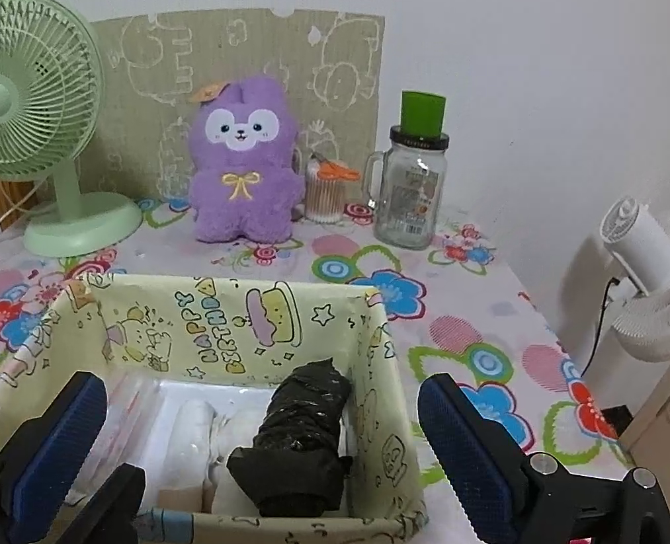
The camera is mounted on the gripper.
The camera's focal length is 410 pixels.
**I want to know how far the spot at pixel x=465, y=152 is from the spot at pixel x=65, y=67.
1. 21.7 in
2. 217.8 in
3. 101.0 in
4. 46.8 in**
1.

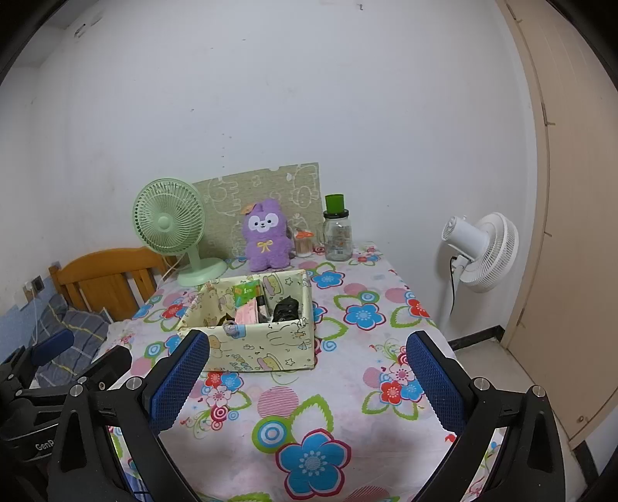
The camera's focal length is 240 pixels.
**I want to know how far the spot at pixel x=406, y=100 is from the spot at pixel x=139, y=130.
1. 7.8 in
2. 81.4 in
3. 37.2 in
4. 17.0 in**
3.

